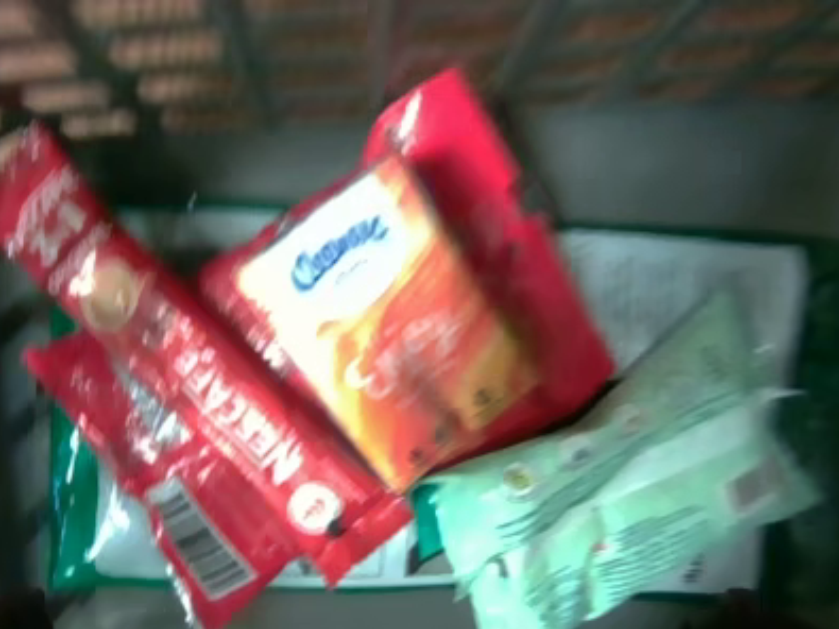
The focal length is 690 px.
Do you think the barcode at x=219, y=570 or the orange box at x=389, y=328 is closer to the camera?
The orange box is the nearer one.

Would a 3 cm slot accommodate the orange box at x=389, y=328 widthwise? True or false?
False.

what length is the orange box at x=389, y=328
I'd say 71 mm.

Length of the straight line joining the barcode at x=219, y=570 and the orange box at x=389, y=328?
Around 102 mm, point to point.

